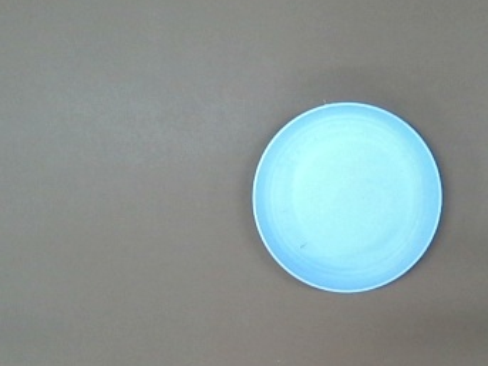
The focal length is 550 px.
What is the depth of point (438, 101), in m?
0.58
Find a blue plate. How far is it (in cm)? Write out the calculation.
Location: (349, 185)
Edges: (253, 197), (441, 197)
Span in pixels = 441 - 253 = 188 px
Actual span ≈ 19.8 cm
Distance = focal length · actual span / span in pixels = 550 · 19.8 / 188 = 57.9 cm
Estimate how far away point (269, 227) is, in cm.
59.4
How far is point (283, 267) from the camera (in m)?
0.59
